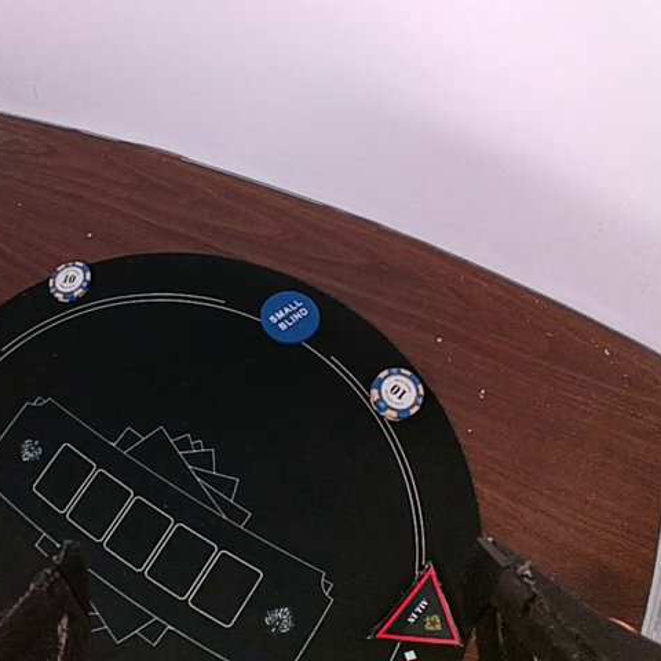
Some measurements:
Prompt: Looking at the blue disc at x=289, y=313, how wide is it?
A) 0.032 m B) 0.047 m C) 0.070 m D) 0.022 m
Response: B) 0.047 m

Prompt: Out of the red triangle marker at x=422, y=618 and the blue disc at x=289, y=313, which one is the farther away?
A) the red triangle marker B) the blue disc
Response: B) the blue disc

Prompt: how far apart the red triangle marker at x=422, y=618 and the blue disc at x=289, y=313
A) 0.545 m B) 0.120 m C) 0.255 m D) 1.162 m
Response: C) 0.255 m

